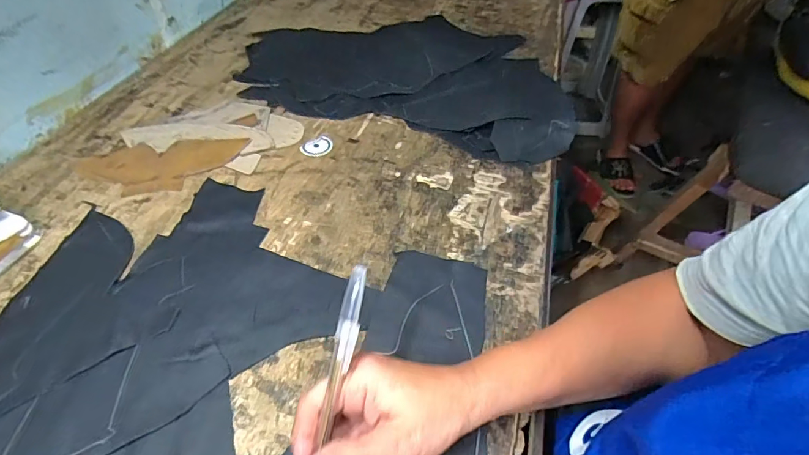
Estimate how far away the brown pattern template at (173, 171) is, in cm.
51.3
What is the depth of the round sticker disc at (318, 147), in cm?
54.7
